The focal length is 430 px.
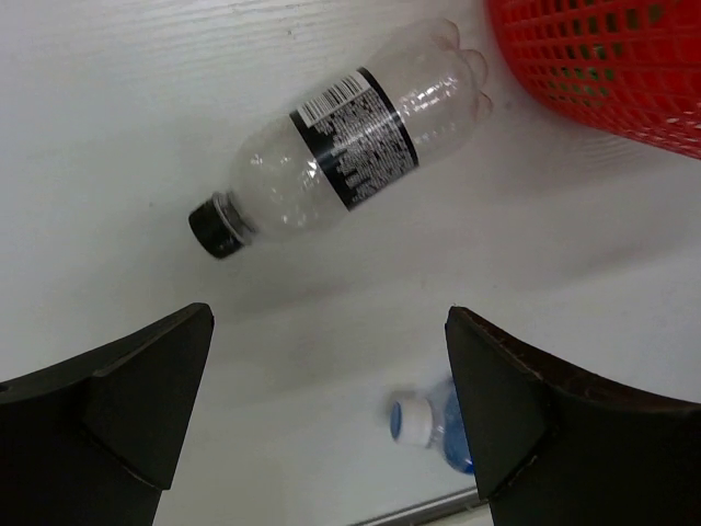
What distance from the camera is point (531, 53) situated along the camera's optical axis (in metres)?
0.209

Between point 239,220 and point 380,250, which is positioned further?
point 380,250

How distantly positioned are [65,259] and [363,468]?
0.253 metres

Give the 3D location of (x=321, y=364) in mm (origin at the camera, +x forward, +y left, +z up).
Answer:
(290, 14, -65)

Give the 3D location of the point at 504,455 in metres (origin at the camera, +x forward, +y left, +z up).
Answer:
(0.096, -0.036, -0.042)

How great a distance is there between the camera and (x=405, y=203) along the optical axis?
0.851 ft

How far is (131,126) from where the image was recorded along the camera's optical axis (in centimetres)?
21.7

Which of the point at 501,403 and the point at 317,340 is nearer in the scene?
the point at 501,403

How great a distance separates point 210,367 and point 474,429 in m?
0.199

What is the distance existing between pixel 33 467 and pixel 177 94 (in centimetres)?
19.3

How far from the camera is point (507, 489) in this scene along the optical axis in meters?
0.094

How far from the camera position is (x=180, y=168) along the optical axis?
0.229 meters

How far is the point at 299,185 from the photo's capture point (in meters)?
0.191

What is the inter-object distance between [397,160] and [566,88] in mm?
92

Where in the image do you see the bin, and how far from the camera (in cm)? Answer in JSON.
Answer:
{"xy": [613, 56], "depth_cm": 16.5}

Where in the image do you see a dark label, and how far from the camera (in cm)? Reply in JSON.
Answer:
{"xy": [341, 153], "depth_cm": 18.6}

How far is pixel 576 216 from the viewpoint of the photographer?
0.936 ft

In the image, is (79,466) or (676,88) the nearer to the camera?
(79,466)

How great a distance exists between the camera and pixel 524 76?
233mm
